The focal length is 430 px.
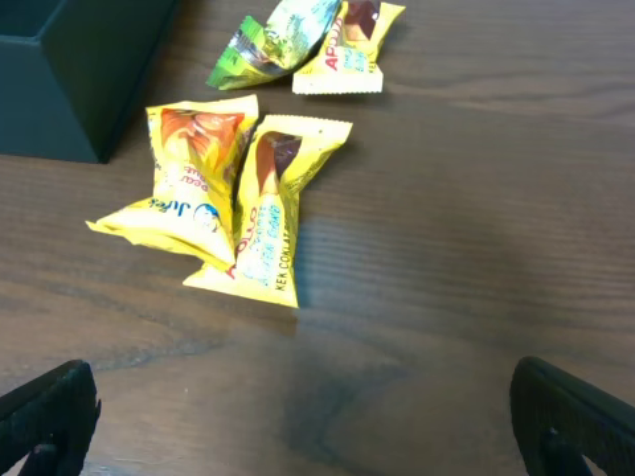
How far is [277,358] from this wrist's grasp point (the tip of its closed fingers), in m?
0.098

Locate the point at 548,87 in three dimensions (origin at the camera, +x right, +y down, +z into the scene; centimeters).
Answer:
(15.9, -10.4, 30.1)

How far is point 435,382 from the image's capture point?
0.190 m

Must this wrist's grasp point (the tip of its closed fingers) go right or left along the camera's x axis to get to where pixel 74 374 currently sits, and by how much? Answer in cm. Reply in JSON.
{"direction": "left", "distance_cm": 4.6}

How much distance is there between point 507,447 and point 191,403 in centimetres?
13.2

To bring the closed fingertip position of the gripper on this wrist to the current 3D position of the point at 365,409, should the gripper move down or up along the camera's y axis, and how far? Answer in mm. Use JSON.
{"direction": "down", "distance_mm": 38}

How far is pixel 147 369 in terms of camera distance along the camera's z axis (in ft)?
0.599

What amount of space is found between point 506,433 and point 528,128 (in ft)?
0.616

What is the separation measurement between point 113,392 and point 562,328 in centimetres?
20.7

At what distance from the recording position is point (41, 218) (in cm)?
21.7

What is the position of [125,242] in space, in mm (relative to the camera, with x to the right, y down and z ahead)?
(-98, 2, 213)

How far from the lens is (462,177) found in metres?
0.253

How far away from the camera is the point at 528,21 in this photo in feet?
1.125

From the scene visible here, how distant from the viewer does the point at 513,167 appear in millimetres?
261

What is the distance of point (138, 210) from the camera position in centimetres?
18.3

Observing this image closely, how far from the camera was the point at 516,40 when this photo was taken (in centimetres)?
32.8

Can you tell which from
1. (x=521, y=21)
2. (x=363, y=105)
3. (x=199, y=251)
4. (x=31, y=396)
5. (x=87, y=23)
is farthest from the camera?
(x=521, y=21)

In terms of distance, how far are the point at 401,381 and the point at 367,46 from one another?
0.205m

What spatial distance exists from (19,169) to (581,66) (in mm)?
378

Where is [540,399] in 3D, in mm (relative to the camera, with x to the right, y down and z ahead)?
(43, 31, 84)

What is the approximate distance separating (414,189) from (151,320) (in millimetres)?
156

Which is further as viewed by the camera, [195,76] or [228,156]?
[195,76]

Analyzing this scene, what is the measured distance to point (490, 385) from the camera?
19.2 cm

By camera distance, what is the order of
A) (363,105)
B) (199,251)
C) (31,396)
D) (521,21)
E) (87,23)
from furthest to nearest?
(521,21)
(363,105)
(87,23)
(199,251)
(31,396)

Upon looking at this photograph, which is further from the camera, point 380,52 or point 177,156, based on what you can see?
point 380,52

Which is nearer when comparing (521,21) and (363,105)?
(363,105)

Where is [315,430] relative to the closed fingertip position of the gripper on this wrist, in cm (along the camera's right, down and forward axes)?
(0.4, 4.5, 8.1)
